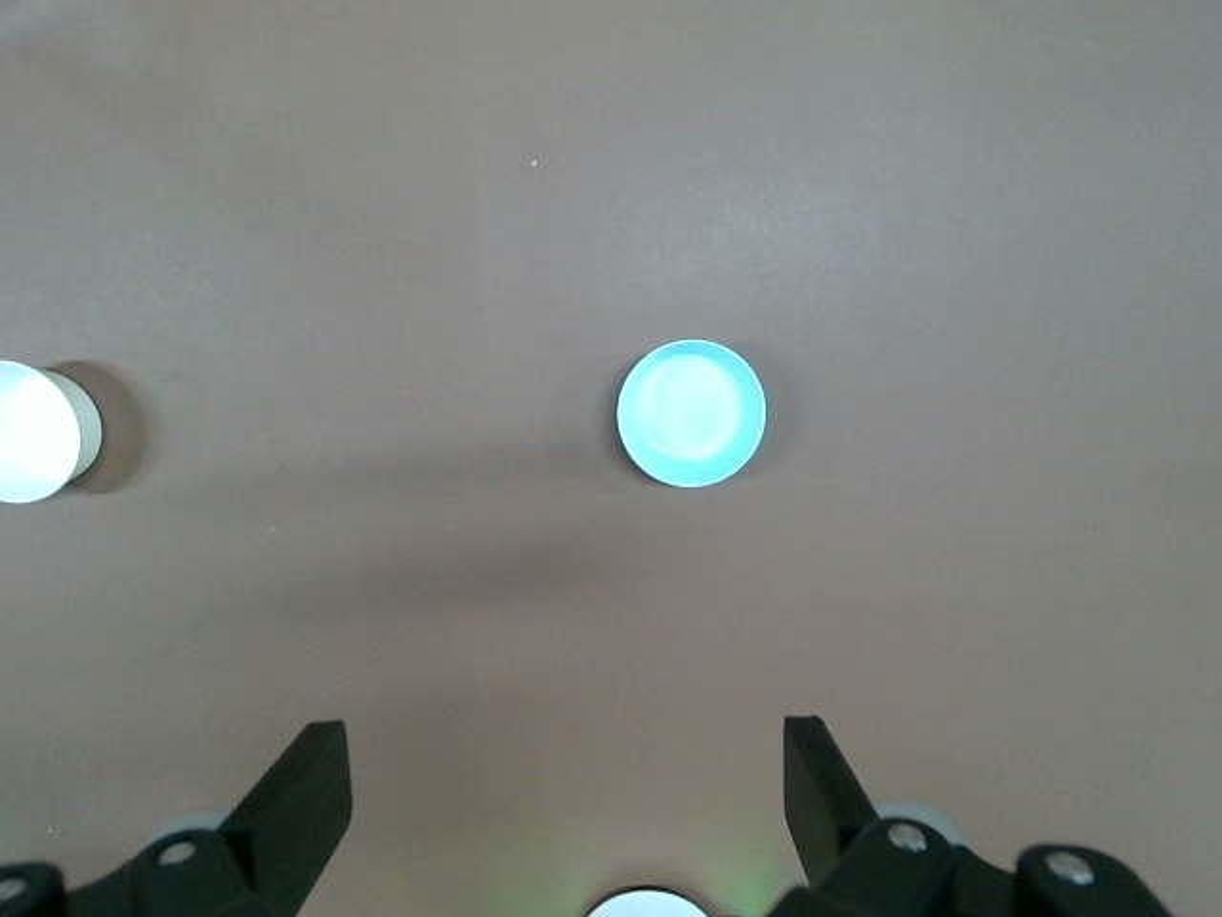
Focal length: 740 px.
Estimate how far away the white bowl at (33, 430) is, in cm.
61.5
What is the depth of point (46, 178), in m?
0.62
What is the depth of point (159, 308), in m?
0.64
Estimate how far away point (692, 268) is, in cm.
61.6
